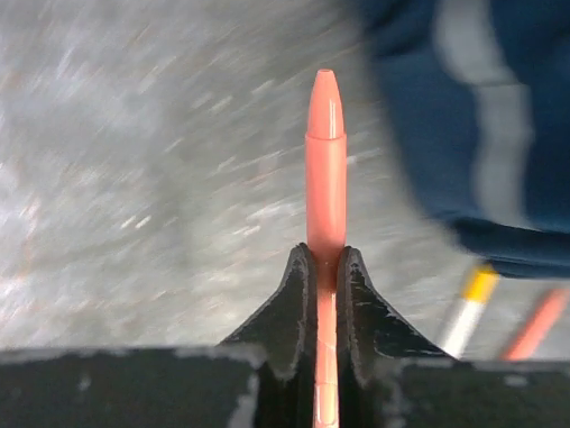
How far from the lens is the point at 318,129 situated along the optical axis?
13.1 centimetres

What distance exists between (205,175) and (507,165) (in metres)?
0.16

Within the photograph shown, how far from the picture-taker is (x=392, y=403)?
0.109 feet

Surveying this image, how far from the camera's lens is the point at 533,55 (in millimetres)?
171

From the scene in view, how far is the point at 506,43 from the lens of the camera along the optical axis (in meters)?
0.18

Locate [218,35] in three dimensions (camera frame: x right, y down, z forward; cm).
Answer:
(-3.6, -9.7, 26.6)

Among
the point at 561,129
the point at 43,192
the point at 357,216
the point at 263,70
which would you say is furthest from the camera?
the point at 357,216

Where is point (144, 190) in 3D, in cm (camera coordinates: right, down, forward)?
(-7.4, -1.3, 26.6)

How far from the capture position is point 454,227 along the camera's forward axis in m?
0.29

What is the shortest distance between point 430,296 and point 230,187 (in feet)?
0.55

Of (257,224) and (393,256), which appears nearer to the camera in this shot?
(257,224)

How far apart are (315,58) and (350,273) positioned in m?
0.20

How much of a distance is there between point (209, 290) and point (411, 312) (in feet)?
0.48

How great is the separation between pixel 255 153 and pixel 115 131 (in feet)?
0.25

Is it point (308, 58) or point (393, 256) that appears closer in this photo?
point (308, 58)

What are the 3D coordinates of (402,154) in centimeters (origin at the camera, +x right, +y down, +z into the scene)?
(7.6, -3.9, 30.7)

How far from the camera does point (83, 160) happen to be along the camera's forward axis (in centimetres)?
25.3

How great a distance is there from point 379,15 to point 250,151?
0.11 meters

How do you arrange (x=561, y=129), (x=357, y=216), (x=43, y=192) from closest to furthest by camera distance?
(x=561, y=129), (x=43, y=192), (x=357, y=216)

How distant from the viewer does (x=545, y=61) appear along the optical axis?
0.546ft

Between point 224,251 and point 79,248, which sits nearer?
point 79,248

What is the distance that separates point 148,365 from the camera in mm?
36

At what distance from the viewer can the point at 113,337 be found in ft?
0.90
